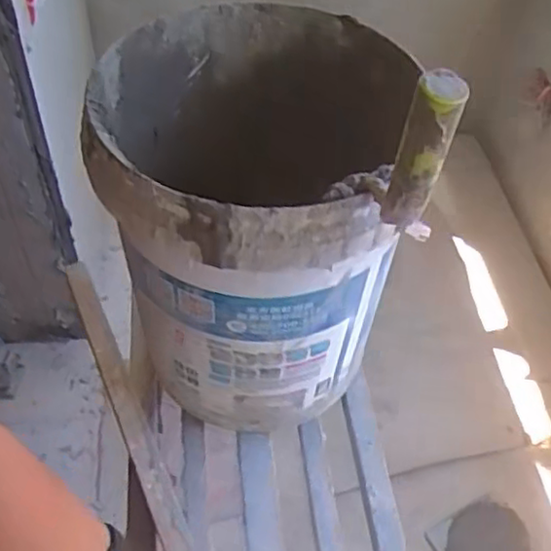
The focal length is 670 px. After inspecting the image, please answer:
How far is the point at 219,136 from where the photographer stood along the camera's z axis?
2.616ft

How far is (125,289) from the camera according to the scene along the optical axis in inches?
64.74

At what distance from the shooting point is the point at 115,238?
1.626 metres

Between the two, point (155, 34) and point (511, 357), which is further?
point (511, 357)

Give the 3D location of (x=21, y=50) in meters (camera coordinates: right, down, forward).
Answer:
(-0.379, -0.337, 1.022)

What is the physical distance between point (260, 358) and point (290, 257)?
6.31 inches

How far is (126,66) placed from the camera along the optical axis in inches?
24.04

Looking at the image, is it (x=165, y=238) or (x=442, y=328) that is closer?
(x=165, y=238)

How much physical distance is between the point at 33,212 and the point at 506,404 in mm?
1079

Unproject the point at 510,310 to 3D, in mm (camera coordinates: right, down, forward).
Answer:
(586, 86, 1662)

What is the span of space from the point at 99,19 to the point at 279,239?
1209 millimetres

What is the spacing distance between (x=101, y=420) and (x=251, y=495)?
0.767m

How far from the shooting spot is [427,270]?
168.2cm

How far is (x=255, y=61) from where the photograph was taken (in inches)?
27.79

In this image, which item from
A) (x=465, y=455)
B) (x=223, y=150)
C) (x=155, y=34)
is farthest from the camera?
(x=465, y=455)

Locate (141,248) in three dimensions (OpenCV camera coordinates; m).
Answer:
(-0.113, -0.023, 0.575)

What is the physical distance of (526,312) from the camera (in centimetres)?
166.3

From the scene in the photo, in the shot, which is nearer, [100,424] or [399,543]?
[399,543]

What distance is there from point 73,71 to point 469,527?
1268 millimetres

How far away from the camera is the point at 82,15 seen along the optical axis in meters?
1.506

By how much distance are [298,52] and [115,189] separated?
0.264 metres

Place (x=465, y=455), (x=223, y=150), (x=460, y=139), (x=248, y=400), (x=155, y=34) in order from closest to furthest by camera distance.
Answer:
1. (x=155, y=34)
2. (x=248, y=400)
3. (x=223, y=150)
4. (x=465, y=455)
5. (x=460, y=139)

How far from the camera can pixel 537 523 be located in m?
1.329
